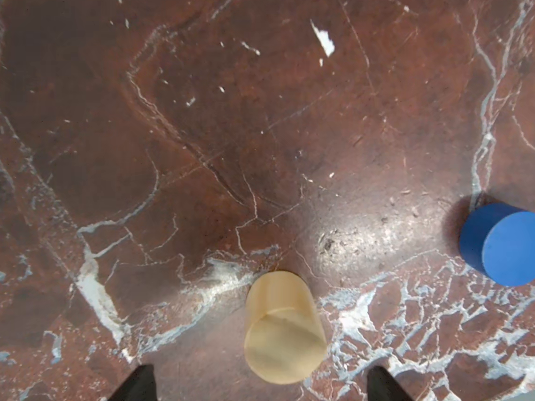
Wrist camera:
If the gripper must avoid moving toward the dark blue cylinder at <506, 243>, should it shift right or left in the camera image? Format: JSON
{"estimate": "left"}
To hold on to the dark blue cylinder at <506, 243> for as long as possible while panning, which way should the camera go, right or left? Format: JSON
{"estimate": "right"}
